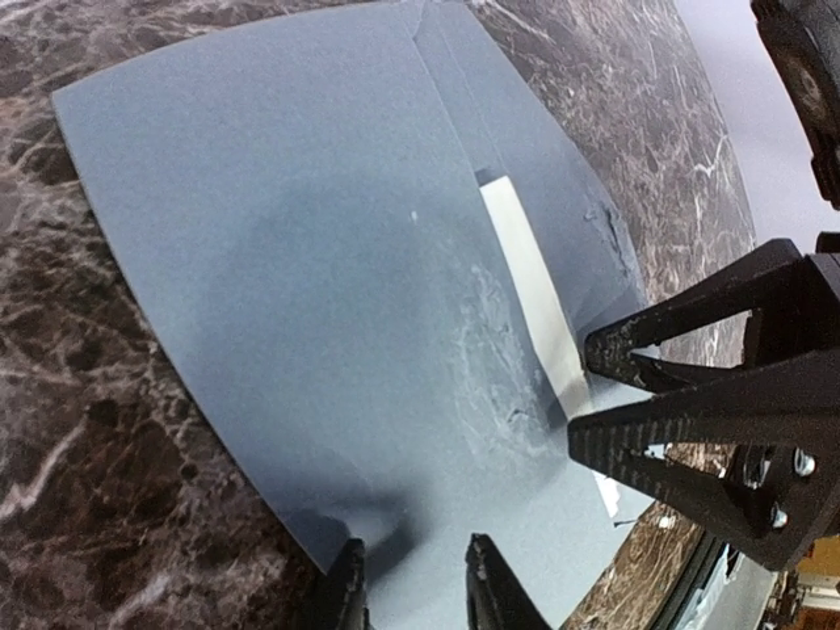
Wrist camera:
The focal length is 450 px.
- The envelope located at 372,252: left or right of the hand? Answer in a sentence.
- I'm going with left.
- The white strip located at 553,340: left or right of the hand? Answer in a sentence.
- I'm going with right.
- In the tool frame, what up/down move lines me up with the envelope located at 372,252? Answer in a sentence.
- The gripper should go 0.059 meters up.
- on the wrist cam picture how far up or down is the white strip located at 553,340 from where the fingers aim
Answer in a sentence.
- That's 0.024 meters up, gripper frame.
